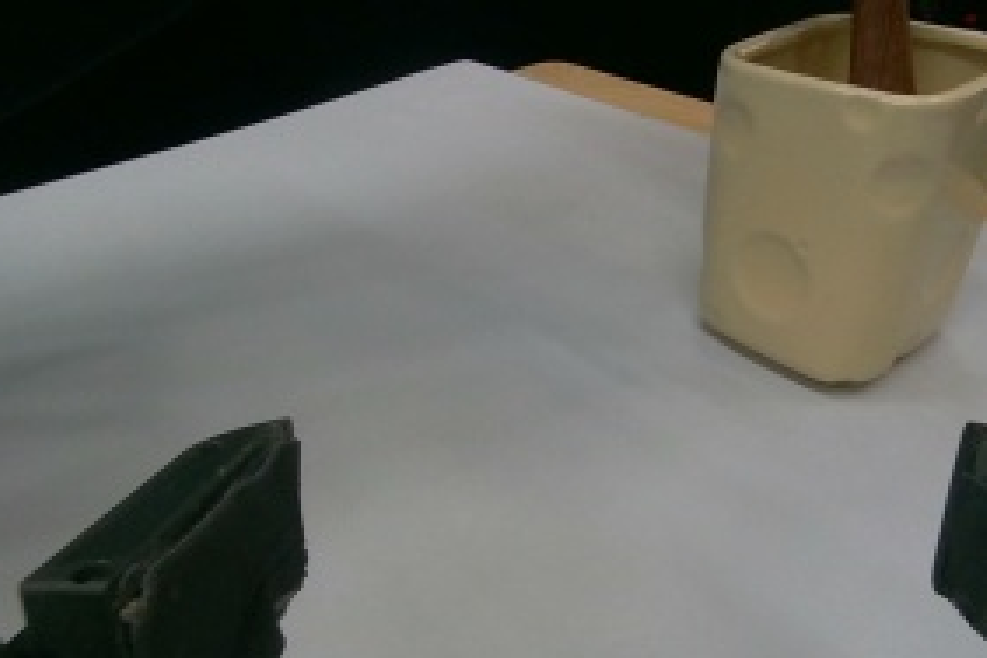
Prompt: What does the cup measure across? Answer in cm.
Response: Approx. 9.3 centimetres.

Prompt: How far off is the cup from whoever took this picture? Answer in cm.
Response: Approx. 22.9 centimetres.

